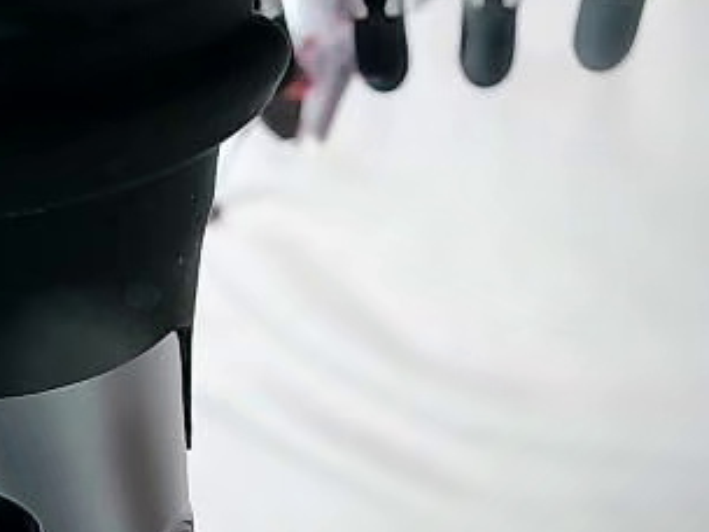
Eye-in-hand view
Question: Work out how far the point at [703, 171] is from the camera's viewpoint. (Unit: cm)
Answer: 25.6 cm

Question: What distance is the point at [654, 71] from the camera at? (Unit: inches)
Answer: 10.6 in

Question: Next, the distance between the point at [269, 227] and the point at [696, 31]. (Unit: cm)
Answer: 31.8 cm

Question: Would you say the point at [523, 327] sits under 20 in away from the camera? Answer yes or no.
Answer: yes

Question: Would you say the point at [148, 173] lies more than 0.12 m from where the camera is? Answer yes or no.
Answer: no

